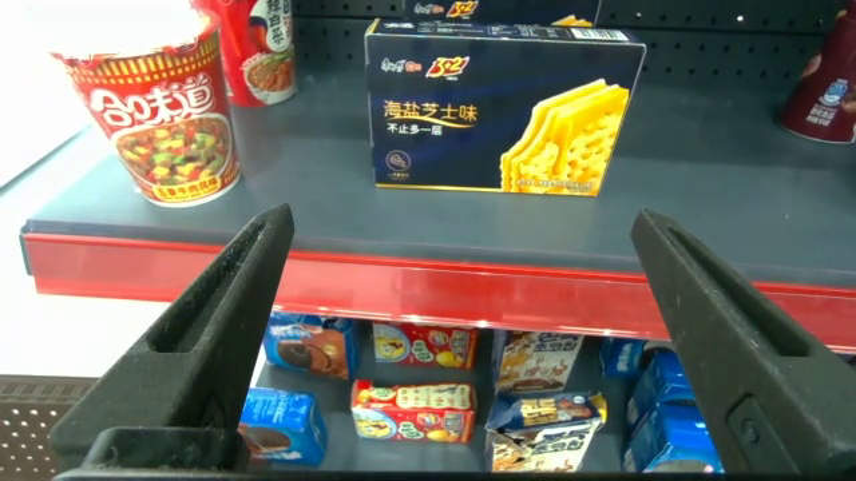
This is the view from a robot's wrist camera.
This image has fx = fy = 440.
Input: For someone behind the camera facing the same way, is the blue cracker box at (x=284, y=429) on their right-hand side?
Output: no
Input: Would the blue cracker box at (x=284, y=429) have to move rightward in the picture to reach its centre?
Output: yes
